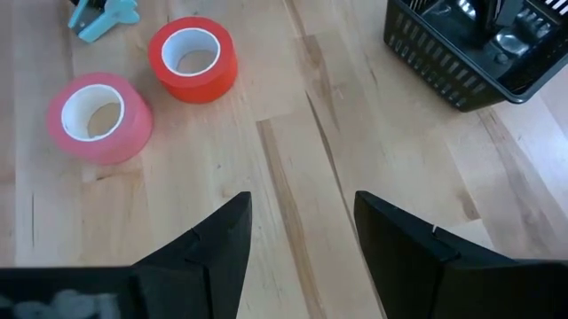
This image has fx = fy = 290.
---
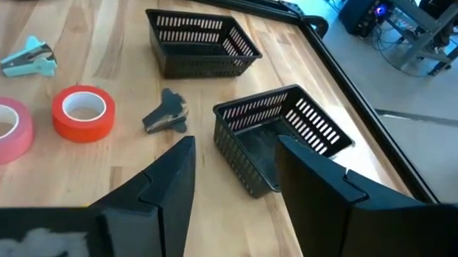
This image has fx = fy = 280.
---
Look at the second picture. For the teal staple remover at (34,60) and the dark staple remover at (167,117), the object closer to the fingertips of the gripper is the dark staple remover.
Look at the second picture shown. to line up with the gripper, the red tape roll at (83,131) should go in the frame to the right.
